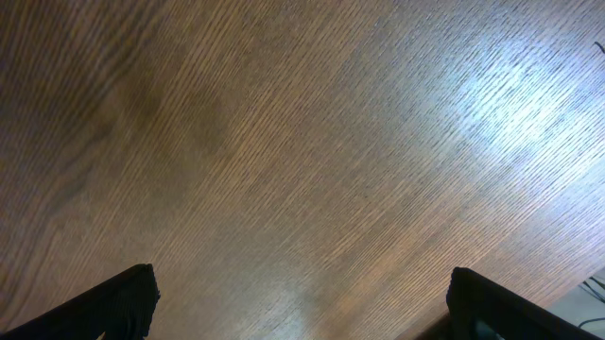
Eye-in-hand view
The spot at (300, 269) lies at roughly 0.252 metres from the camera.
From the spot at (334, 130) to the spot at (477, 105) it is 0.095 metres.
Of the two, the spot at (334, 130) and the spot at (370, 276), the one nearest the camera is the spot at (334, 130).
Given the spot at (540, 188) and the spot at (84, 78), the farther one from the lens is the spot at (540, 188).
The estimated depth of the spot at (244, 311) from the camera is 0.271 metres.
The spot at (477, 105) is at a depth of 0.199 metres.
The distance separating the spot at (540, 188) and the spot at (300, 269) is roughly 0.192 metres.
